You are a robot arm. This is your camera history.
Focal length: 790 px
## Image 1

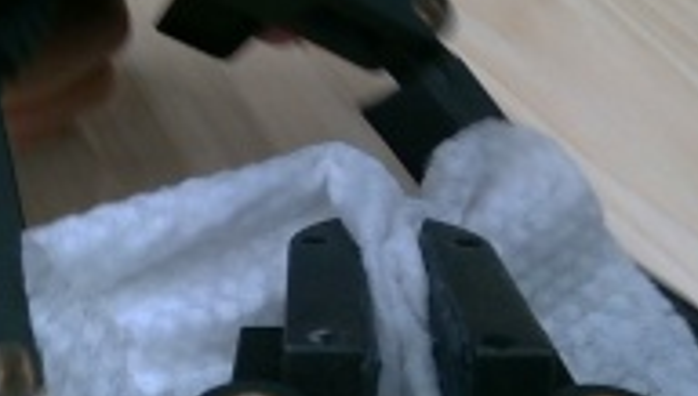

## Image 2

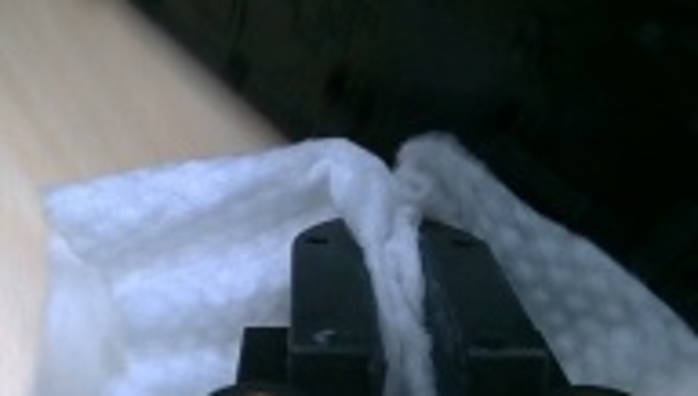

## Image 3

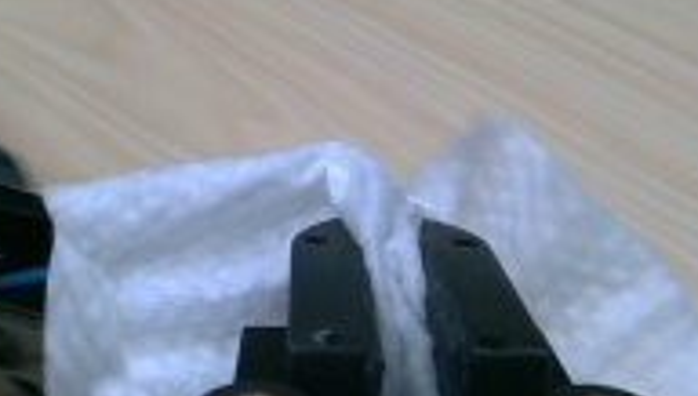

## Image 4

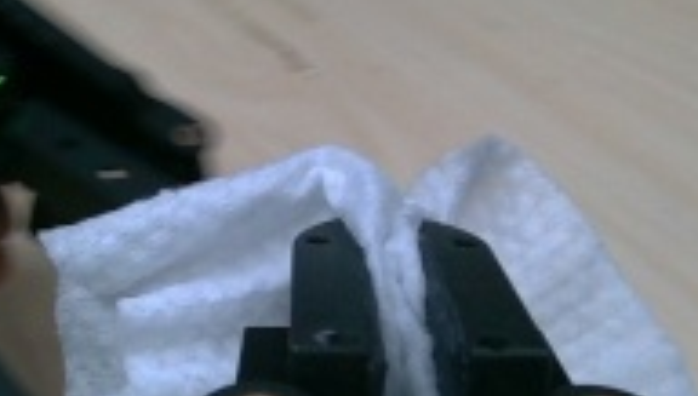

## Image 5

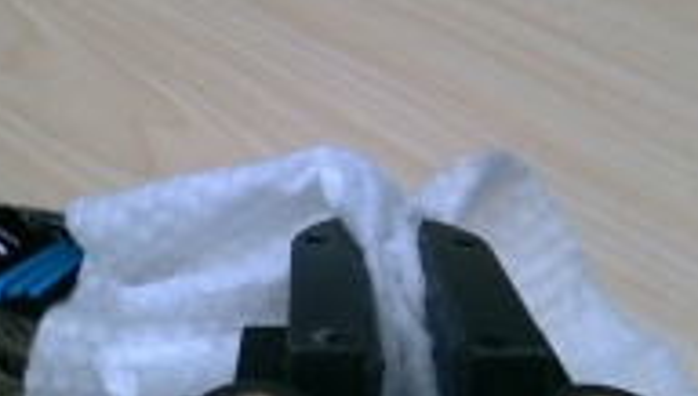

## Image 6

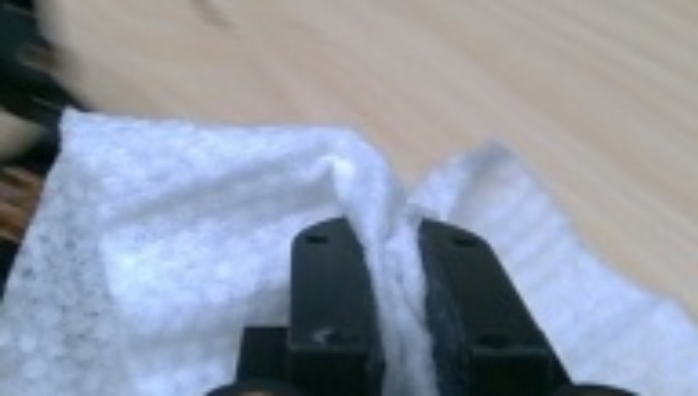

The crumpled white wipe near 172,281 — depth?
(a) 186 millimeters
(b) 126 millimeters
b

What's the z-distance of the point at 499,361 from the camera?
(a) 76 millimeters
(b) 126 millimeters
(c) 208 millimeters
a

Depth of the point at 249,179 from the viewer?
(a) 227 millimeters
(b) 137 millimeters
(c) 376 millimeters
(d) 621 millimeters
b

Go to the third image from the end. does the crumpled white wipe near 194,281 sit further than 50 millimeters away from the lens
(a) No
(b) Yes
b

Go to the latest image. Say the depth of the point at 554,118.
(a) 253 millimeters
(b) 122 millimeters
a

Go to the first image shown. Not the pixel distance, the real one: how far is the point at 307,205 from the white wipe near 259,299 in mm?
12 millimeters

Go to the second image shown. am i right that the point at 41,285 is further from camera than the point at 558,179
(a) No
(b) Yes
b

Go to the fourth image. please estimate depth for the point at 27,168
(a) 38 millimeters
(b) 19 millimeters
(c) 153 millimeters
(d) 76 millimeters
c

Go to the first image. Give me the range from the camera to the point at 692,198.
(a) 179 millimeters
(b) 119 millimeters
a

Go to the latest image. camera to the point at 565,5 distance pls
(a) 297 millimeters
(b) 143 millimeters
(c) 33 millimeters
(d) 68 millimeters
a

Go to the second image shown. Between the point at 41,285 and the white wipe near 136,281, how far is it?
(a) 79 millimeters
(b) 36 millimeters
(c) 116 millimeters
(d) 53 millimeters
b

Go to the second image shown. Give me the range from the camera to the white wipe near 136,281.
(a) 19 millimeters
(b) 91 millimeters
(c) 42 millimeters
b

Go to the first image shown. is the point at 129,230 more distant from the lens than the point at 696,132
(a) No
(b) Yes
a

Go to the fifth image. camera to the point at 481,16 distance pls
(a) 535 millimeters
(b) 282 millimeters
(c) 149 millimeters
b

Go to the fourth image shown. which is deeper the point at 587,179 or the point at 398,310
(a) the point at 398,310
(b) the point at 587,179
b

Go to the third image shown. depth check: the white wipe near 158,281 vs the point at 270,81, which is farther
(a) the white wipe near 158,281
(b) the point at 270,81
b

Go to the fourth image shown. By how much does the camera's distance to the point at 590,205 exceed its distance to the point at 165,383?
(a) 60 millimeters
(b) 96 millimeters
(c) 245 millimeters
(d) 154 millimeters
d

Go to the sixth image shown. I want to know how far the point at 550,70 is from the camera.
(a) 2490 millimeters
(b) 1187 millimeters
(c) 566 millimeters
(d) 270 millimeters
d

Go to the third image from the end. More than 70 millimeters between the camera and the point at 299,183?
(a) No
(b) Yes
b

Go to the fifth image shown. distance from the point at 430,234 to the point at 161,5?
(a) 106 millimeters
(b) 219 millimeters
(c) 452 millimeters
b

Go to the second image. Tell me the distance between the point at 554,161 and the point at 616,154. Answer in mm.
10 millimeters

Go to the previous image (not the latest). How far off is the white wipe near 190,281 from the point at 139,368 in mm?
16 millimeters

